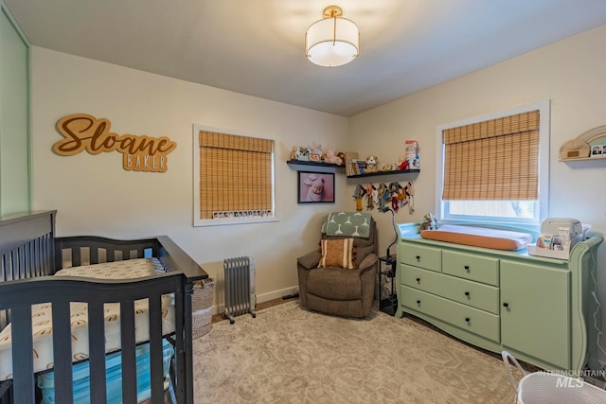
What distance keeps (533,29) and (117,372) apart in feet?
11.0

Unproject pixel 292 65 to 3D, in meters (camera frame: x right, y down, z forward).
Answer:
(-0.10, -1.22, 2.40)

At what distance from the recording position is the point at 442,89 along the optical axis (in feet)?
9.29

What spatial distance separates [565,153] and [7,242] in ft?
11.5

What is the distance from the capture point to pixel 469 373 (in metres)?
1.90

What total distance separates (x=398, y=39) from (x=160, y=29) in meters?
1.72

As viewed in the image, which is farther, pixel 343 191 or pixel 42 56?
pixel 343 191

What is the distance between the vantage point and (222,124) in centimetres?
298

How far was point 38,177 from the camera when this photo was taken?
2123 millimetres

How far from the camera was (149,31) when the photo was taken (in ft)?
6.31

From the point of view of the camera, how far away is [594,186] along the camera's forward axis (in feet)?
6.36

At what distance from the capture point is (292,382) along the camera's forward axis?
183 cm

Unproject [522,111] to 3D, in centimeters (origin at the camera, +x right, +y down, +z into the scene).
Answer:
(185, -77, 227)

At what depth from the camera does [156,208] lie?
261 cm

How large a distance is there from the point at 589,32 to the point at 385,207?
2.20 m

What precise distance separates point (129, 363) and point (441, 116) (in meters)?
3.23

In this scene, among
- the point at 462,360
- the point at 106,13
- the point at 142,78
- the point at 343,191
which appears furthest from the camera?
the point at 343,191

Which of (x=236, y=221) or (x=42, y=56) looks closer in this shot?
(x=42, y=56)

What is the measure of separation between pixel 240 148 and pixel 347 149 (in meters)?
1.67

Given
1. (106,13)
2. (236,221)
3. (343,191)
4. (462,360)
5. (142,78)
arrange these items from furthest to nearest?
(343,191) → (236,221) → (142,78) → (462,360) → (106,13)

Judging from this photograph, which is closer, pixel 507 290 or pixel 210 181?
pixel 507 290

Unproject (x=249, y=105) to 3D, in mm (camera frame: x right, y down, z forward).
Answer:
(-630, -1138, 3158)

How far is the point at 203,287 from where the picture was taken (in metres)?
2.48
